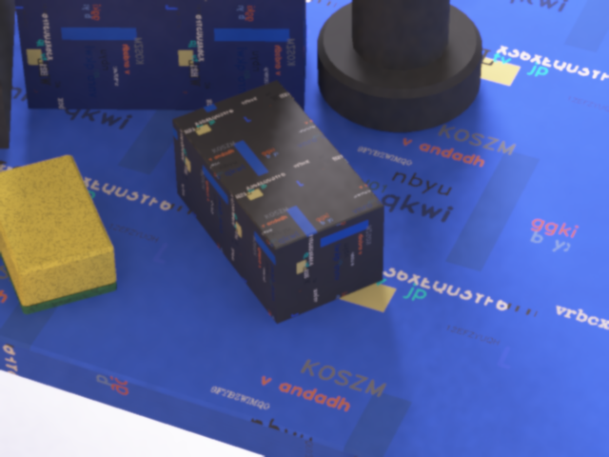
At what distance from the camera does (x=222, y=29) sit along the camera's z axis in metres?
1.390

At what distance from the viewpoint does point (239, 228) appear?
130.4 centimetres

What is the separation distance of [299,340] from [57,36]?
25.0 cm

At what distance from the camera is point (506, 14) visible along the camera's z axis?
1500 millimetres

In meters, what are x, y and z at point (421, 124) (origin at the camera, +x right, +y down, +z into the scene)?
(0.071, -0.063, 1.411)

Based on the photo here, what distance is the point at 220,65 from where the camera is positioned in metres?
1.409

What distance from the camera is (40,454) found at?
203.3cm

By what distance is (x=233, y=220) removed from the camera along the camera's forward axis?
1308mm

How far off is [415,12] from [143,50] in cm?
16.6

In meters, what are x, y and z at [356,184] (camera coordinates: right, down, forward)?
(0.029, -0.025, 1.299)

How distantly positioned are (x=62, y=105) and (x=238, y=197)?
7.53 inches

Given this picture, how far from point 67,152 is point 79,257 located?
12.9 centimetres

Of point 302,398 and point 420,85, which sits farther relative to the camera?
point 420,85

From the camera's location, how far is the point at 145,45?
1.400m

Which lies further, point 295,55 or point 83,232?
point 295,55

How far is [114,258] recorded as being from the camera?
1.345 metres
